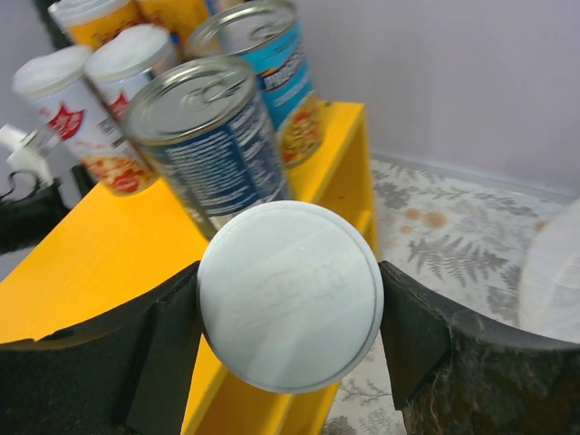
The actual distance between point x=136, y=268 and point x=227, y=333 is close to 20.2 centimetres.
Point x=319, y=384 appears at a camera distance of 11.3 centimetres.
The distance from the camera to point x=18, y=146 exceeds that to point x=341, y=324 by 30.7 centimetres.
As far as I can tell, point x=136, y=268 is 28.7 centimetres from the camera.
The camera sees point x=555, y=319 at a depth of 49.5 centimetres.
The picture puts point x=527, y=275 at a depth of 53.7 centimetres.
